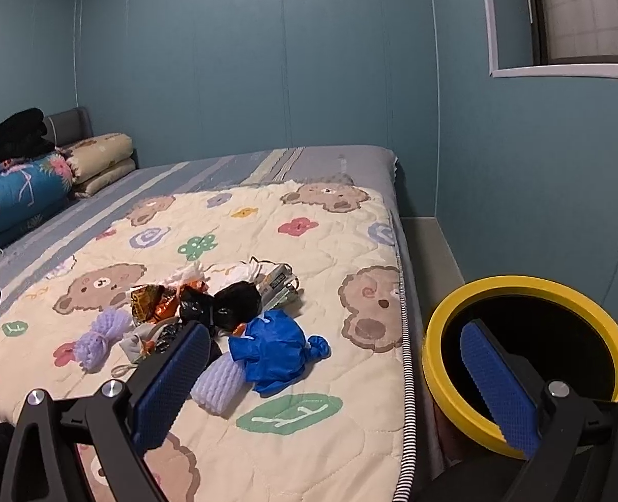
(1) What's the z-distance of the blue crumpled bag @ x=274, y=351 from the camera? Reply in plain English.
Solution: The blue crumpled bag @ x=274, y=351 lies at roughly 12.8 inches from the camera.
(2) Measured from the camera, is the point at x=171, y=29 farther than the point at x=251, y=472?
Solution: yes
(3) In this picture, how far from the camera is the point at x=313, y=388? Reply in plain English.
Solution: The point at x=313, y=388 has a depth from the camera of 12.2 inches.
